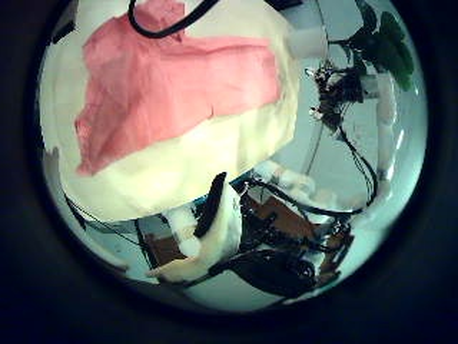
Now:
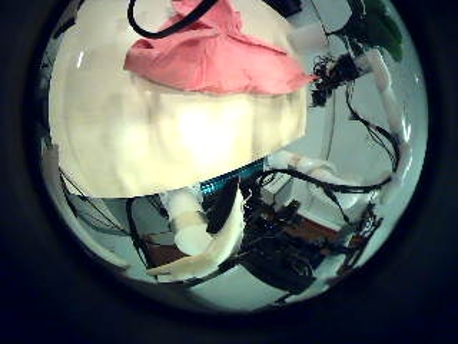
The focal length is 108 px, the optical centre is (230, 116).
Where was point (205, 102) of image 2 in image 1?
[190, 141]
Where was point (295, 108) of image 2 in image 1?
[282, 116]
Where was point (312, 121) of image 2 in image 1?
[302, 120]
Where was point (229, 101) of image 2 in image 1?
[215, 133]
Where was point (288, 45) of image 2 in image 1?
[283, 48]
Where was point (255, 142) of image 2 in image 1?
[241, 161]
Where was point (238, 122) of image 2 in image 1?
[224, 150]
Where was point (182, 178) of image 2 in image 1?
[177, 201]
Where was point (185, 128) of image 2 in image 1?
[174, 167]
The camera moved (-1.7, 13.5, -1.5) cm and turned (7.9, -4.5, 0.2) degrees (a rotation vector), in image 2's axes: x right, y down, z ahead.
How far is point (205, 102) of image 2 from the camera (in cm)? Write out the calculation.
Same point in image 1: (190, 141)
Lens distortion: small
Corrected for the turn = (190, 141) rotated by (-7.9, 4.5, -0.2) degrees = (198, 157)
Parallax in y = 157 - 102 = 55 px
Pixels from centre = 157 - 116 = 41 px
Depth = (focal length * move down - pixels from centre * move ahead) / parallax = (108 * 13.5 - 41 * (-1.5)) / 55 = (1458 - (-61.5)) / 55 = 1519.5 / 55 = 27.6 cm
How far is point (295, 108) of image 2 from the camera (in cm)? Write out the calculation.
Same point in image 1: (282, 116)
Lens distortion: too large to triangulate
Depth by eye ~ 55.0 cm
